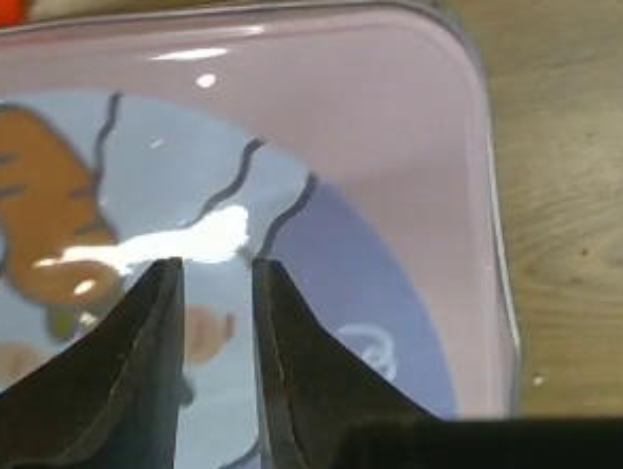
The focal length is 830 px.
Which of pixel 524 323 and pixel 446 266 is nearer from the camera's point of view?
pixel 446 266

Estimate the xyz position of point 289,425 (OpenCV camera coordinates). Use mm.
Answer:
(-2, 18, 79)

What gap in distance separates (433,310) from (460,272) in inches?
0.40

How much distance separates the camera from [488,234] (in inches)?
6.72

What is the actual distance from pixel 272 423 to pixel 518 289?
0.168 meters

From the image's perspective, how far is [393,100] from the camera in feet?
0.536

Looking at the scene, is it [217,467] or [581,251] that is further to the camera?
[581,251]

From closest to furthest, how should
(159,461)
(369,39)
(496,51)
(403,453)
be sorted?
(403,453) → (159,461) → (369,39) → (496,51)

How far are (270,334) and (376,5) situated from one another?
81 millimetres

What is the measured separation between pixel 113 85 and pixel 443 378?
0.093m

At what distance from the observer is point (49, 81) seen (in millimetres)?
168

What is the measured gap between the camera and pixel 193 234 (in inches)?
6.94

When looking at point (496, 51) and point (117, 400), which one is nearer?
point (117, 400)

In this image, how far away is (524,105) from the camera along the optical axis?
21.9 cm

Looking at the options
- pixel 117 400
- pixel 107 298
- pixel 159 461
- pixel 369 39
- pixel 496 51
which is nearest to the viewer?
pixel 117 400

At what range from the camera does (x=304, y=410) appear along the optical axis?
83 millimetres

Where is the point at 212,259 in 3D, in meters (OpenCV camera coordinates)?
(-0.021, 0.005, 0.178)

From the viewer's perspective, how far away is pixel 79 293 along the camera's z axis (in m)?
0.185

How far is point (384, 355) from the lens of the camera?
0.182m

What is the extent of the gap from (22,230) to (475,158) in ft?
0.322

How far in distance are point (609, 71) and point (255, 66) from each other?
100 mm

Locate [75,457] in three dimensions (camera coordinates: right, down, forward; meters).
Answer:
(-0.019, 0.018, 0.067)

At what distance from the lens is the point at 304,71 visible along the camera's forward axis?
16.3 cm
